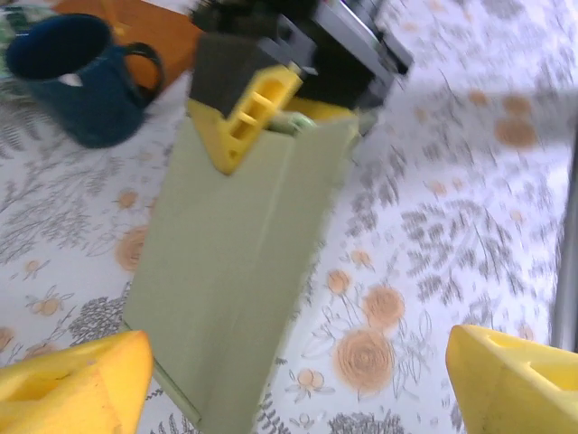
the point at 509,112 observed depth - 0.354 meters
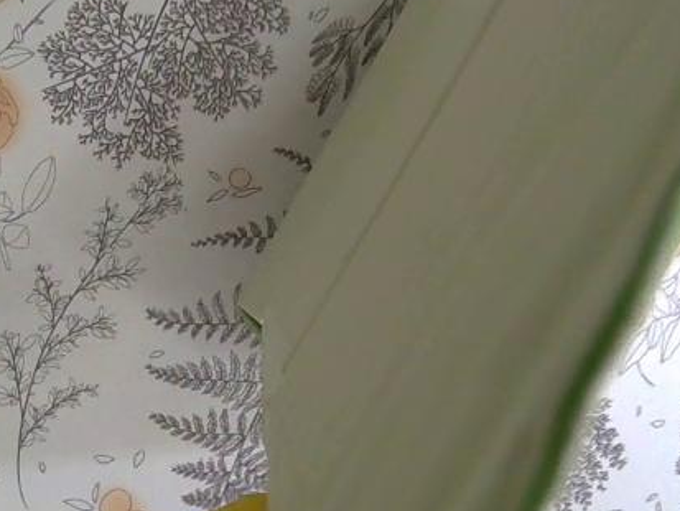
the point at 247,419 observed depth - 0.229 meters
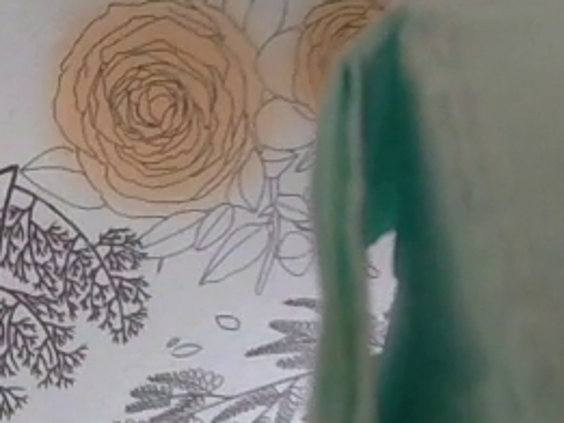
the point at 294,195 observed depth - 0.179 meters
